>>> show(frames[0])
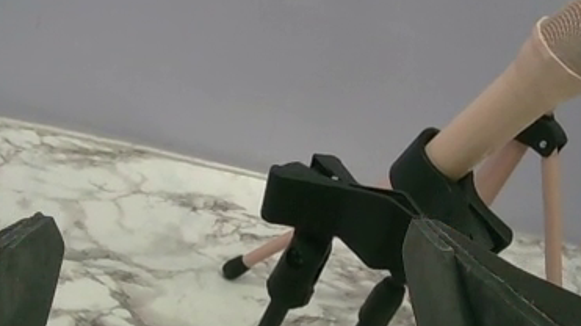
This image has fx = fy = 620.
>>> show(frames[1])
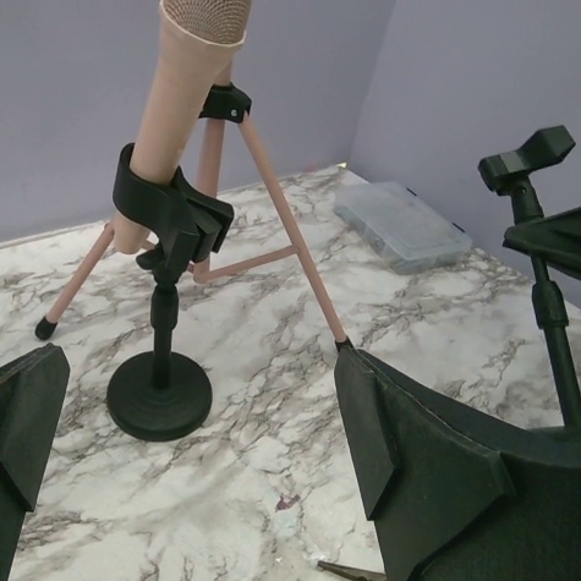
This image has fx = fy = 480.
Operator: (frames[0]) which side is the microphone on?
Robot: right
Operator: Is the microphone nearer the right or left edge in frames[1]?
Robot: left
